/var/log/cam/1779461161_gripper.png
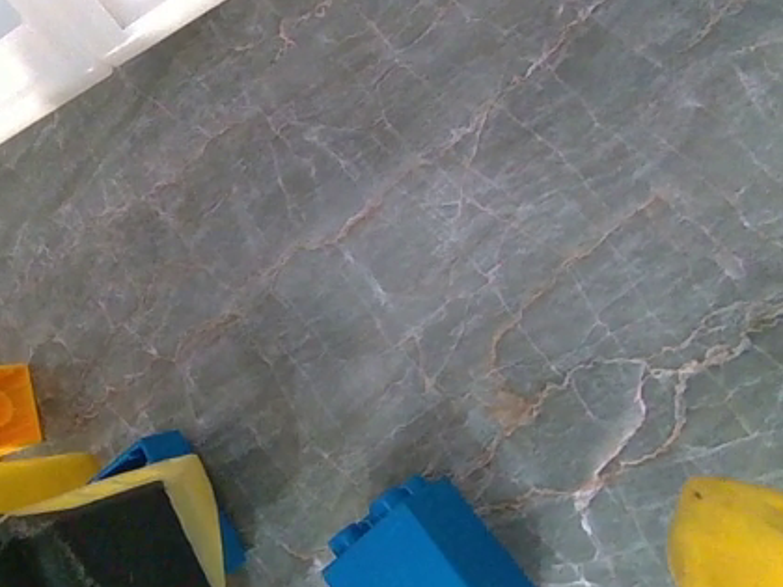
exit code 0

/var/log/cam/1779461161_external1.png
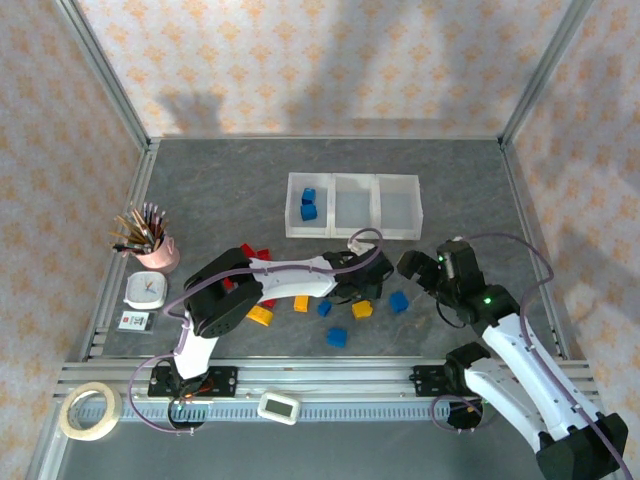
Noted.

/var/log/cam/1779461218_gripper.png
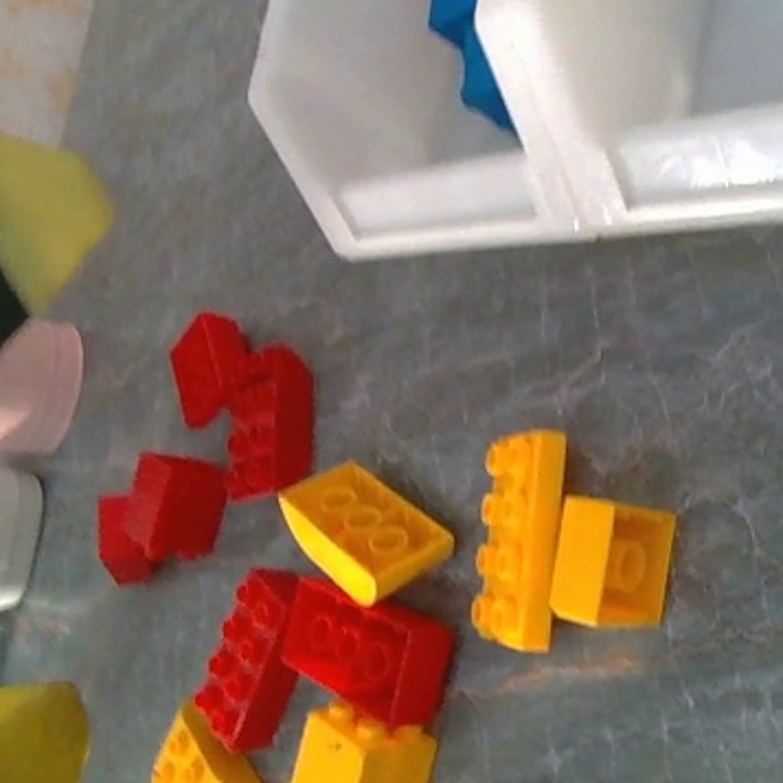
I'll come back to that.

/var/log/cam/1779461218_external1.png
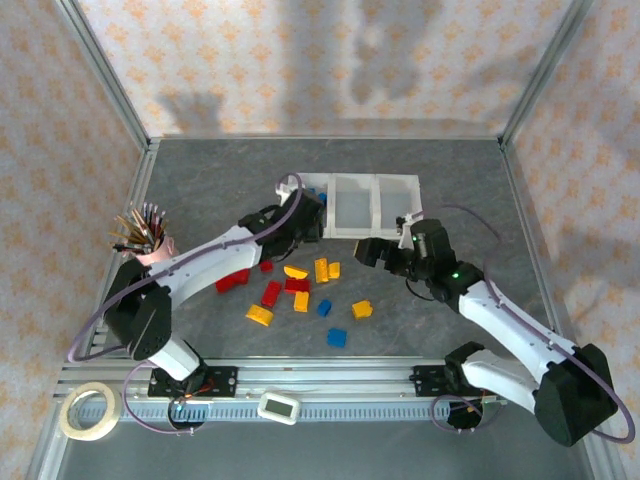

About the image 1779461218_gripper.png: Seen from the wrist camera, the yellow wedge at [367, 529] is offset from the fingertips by 52mm left.
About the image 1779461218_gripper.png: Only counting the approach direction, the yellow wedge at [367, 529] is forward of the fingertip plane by 175mm.
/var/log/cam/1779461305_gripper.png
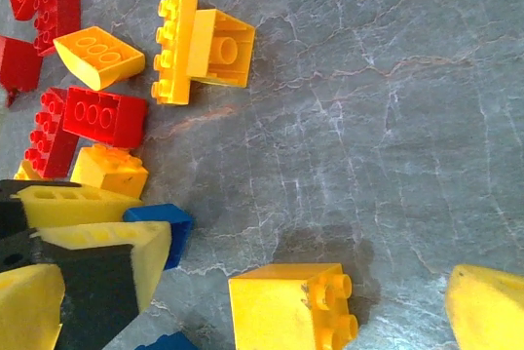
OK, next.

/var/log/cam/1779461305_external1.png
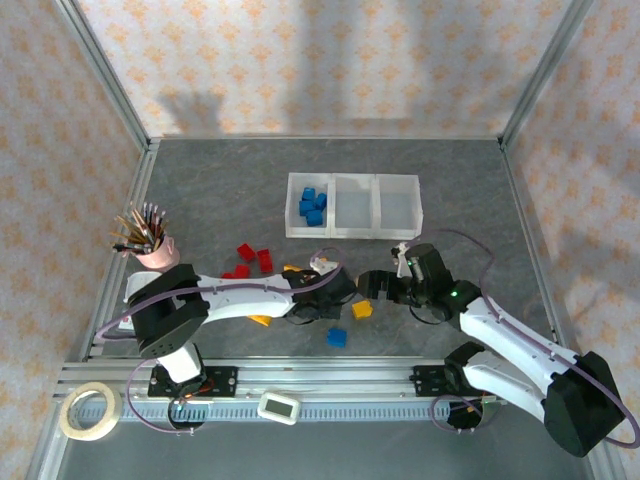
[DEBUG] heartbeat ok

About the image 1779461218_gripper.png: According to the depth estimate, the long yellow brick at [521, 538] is 254mm from the camera.
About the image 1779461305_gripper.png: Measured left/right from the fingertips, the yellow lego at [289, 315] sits 13mm right.
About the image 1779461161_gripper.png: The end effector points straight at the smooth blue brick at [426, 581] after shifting 29mm right and 76mm down.
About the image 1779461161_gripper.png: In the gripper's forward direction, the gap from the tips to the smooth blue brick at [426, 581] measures 51mm.
